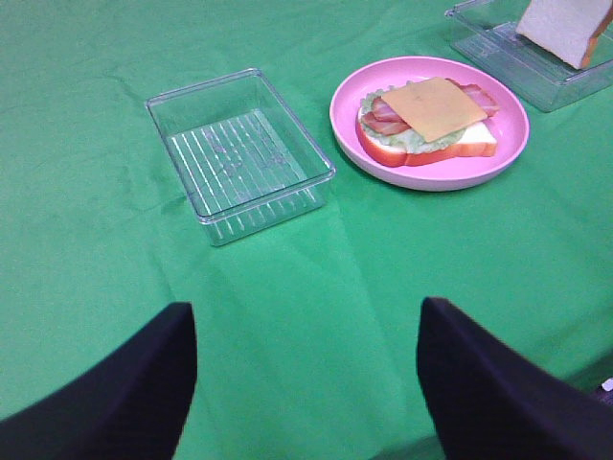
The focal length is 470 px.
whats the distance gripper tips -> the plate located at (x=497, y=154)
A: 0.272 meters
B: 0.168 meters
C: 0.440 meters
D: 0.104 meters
C

